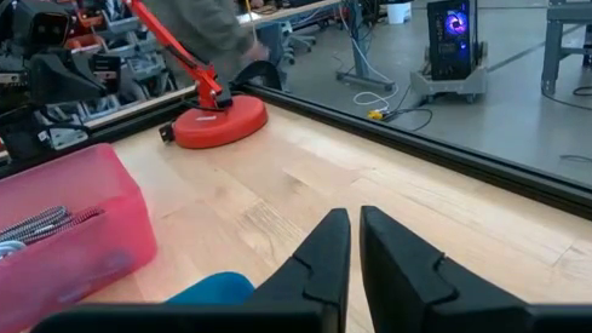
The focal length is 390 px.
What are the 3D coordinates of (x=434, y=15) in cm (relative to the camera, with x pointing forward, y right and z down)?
(238.0, 87.2, -95.5)

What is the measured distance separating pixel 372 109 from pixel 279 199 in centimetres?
246.7

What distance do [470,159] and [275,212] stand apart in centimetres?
19.9

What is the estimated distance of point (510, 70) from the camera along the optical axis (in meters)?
2.852

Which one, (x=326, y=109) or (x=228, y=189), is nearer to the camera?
(x=228, y=189)

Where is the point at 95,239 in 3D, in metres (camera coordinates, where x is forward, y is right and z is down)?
(0.323, -0.163, 0.059)

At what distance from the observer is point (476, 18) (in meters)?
2.461

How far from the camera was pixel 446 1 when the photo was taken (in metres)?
2.314

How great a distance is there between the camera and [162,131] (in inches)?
24.01

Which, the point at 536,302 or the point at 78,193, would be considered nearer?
the point at 536,302

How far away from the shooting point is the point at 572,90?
236.5 centimetres

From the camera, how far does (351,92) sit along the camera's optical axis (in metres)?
3.155

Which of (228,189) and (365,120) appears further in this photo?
(365,120)

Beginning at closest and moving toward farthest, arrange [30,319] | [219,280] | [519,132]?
[219,280]
[30,319]
[519,132]

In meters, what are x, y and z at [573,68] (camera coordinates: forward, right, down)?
(2.629, 1.968, -0.695)

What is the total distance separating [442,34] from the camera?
2417mm

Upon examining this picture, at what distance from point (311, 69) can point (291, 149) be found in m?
3.623

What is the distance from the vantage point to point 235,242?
1.189 feet

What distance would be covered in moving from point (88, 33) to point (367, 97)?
75.10 inches

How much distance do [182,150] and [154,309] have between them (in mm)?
565

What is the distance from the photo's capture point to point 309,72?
3927 millimetres

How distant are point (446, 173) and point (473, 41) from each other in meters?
2.411

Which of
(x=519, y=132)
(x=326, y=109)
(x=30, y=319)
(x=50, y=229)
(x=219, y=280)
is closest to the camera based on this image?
(x=219, y=280)
